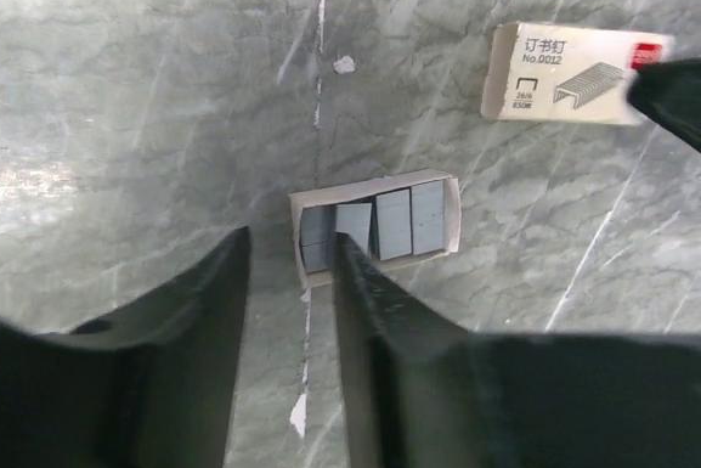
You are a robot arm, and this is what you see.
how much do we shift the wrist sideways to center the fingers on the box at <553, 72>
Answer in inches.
From here, 3.3 inches to the right.

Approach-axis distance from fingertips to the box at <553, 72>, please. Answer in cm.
4.7 centimeters ahead.

